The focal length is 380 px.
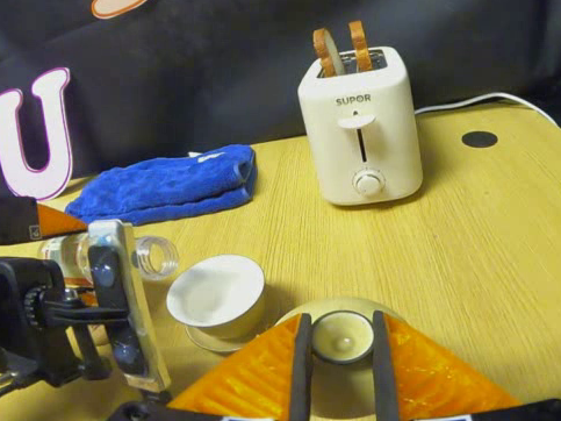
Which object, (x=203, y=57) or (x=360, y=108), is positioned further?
(x=203, y=57)

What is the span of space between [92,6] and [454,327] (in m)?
0.785

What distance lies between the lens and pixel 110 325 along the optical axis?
21.2 centimetres

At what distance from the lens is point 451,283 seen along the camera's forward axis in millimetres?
289

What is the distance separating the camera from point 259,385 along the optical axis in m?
0.102

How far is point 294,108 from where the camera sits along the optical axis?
0.650 meters

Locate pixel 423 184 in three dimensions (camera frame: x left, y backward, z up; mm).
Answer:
(-175, -430, 34)

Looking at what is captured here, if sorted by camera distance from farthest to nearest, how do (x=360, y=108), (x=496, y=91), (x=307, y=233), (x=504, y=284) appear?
(x=496, y=91)
(x=307, y=233)
(x=360, y=108)
(x=504, y=284)

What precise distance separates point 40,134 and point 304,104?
0.724m

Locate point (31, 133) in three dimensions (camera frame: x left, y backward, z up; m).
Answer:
(0.625, -0.749, 0.181)

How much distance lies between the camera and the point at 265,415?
3.42 inches

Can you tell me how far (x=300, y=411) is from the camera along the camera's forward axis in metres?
0.088

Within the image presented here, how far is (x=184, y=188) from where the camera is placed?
1.756 feet

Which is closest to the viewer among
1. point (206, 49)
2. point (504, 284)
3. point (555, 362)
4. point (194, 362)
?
point (555, 362)

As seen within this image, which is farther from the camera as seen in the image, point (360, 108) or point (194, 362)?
point (360, 108)

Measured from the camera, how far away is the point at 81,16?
56.1 centimetres

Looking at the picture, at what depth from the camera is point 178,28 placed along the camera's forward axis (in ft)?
1.898

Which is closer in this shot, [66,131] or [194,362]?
[194,362]

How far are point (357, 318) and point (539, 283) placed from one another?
21.3 cm

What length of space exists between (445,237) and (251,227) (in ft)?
0.768

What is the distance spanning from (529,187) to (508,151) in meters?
0.100

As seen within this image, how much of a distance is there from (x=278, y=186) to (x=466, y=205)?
0.878ft

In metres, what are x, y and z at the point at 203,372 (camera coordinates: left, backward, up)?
(0.070, -0.287, -0.158)
